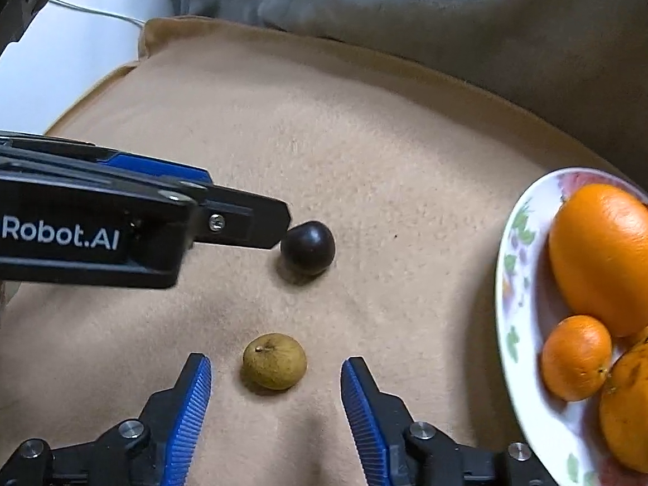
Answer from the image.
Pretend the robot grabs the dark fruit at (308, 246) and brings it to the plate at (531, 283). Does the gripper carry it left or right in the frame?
Right
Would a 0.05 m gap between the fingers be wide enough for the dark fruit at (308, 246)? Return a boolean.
True
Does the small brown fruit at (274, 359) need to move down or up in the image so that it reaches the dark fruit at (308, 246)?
Up
